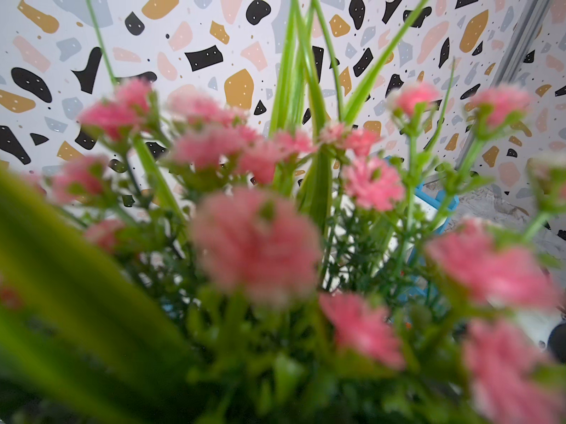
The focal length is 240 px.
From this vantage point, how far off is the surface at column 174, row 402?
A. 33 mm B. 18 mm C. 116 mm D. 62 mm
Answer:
D
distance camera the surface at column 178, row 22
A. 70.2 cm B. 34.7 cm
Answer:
B
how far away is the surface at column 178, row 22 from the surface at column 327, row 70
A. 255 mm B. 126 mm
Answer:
A
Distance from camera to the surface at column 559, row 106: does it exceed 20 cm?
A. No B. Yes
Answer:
B
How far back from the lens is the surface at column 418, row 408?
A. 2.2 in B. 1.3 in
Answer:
A
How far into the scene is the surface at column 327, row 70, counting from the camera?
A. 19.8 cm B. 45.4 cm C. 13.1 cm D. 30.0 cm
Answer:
B
